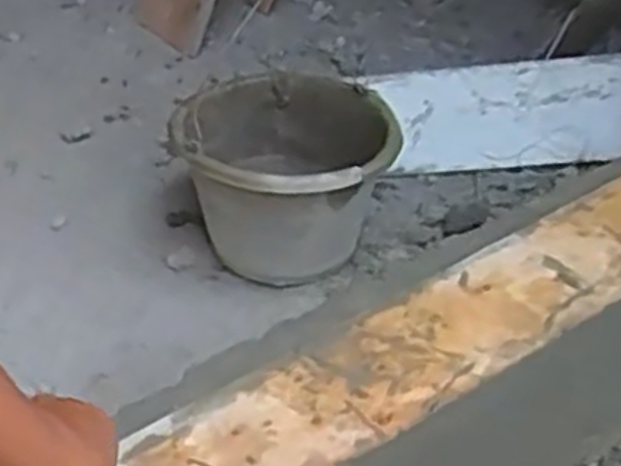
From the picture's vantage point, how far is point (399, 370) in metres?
0.626

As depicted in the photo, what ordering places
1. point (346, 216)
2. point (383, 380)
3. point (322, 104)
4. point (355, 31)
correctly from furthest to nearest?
point (355, 31)
point (322, 104)
point (346, 216)
point (383, 380)

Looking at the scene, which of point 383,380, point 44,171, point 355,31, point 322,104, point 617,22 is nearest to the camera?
point 383,380

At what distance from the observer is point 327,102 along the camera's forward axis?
3.525ft

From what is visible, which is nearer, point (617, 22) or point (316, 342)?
point (316, 342)

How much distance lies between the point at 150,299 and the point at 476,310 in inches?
17.53

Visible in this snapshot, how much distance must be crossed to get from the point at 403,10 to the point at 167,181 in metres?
0.573

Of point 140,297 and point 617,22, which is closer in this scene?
point 140,297

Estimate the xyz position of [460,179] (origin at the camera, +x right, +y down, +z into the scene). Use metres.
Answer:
(0.174, -0.063, 1.183)

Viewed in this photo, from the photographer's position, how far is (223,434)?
1.896 feet

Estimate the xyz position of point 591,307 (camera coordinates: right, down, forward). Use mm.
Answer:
(187, 50, 688)

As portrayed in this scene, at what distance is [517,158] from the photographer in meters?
1.184

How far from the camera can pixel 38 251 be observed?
106.3 cm

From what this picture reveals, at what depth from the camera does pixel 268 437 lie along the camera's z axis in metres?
0.578

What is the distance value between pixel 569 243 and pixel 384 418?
0.225 metres

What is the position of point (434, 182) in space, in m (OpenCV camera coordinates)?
(0.143, -0.059, 1.180)

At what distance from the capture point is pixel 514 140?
118.5 centimetres

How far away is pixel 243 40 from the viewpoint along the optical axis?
148.7 cm

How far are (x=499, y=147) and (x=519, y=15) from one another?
1.321 feet

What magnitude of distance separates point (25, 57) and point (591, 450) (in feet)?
3.355

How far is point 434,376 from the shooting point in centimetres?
62.4

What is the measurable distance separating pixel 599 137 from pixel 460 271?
1.787ft

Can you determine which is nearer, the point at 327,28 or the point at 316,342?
the point at 316,342
